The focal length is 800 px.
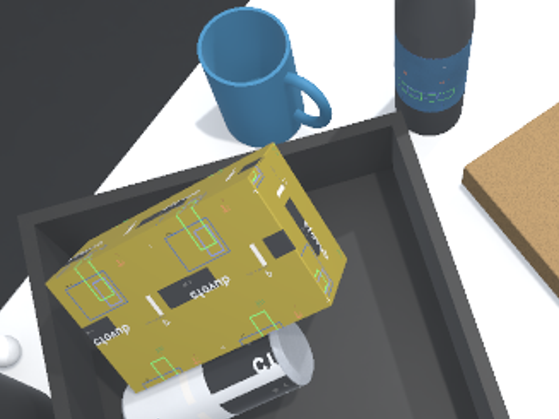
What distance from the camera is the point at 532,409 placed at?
0.596 metres

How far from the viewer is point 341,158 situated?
657mm

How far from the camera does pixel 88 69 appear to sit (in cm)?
194.6

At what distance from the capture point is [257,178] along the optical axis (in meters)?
0.499

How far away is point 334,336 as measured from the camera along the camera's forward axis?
0.641m
